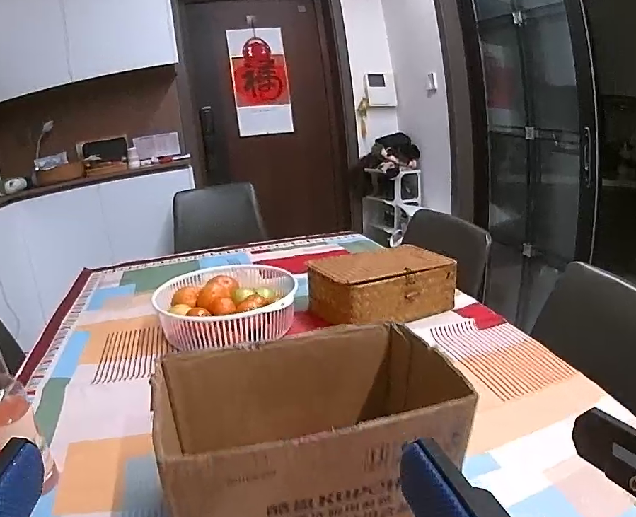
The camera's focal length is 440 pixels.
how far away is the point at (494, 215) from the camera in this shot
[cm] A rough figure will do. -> It's about 204 cm away.
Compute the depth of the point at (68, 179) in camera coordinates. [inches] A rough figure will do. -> It's about 75 in away.
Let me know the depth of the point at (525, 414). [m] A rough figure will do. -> Depth: 0.50 m.
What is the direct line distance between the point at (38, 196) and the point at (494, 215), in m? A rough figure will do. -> Close to 2.23 m.
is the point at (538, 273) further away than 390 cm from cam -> No.
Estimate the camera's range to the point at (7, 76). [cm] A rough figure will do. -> Depth: 158 cm.
